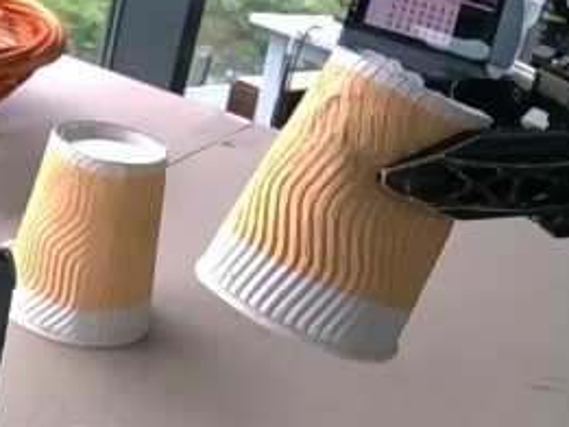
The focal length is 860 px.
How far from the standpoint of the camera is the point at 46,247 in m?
0.364

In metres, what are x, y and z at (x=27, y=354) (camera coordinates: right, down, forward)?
(-0.108, 0.060, 0.357)

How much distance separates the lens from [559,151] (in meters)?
0.270

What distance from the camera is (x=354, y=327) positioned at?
276 mm

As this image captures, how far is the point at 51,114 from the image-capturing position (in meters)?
0.650

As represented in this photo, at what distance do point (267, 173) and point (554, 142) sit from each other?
89 mm

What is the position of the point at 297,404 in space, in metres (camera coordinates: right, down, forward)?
(0.006, 0.085, 0.383)

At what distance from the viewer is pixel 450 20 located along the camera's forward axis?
1599mm

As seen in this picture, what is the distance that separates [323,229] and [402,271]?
0.097 ft

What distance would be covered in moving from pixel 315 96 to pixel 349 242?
1.84 inches

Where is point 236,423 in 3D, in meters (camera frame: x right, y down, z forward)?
(-0.020, 0.087, 0.355)

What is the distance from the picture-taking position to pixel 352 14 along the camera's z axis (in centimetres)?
154.9

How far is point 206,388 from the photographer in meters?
0.372

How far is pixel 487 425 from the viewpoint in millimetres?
413

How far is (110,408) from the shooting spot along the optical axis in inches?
13.31

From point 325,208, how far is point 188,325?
0.171 meters
